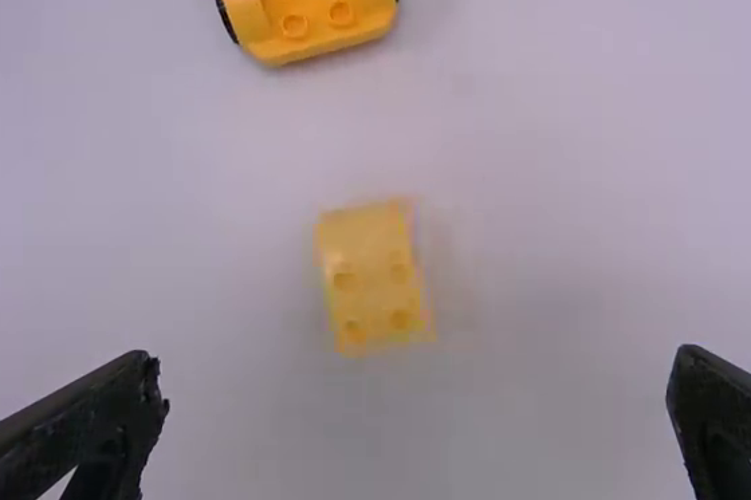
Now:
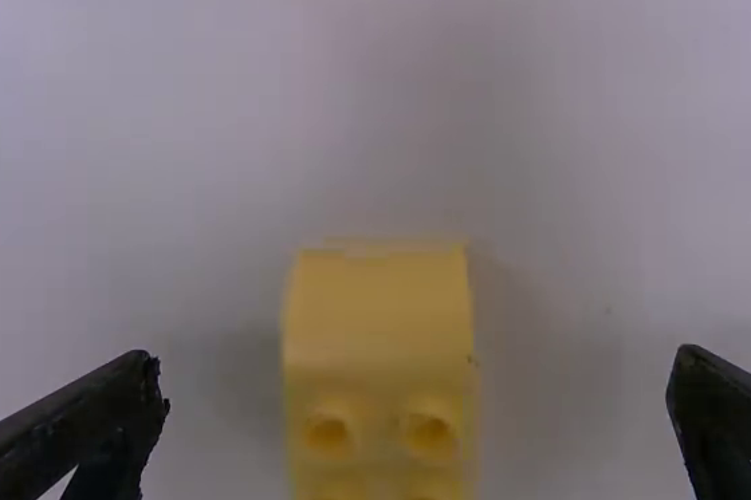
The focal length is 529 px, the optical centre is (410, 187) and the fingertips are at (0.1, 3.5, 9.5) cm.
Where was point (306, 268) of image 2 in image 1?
[325, 221]
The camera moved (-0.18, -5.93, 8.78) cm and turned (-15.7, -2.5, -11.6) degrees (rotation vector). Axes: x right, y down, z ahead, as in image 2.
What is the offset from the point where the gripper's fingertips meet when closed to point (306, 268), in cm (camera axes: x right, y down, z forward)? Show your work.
Match in image 1: (325, 221)
Lens distortion: small
With the camera's turn undone = (325, 221) rotated by (15.7, 2.5, 11.6) degrees = (356, 60)
Shift in y = 60 − 268 = -208 px
Pixels from centre = 60 − 187 = -127 px
Depth = (focal length × move down − pixels from centre × move ahead) ÷ shift = (529 × (-5.93) − (-127) × 8.78) ÷ (-208) = (-3136.97 − (-1115.06)) ÷ (-208) = -2021.91 ÷ (-208) = 9.7 cm
Right of the camera = (x − centre x) × depth ÷ focal length = (306 − 410) × 9.7 ÷ 529 = -1.9 cm
Down from the camera = (y − centre y) × depth ÷ focal length = (268 − 187) × 9.7 ÷ 529 = 1.5 cm
Offset = (right, down, depth) − fingertips = (-1.9, 1.5, 9.7) − (0.1, 3.5, 9.5) = (-2.0, -2.0, 0.2) cm
Between the fingers? maybe
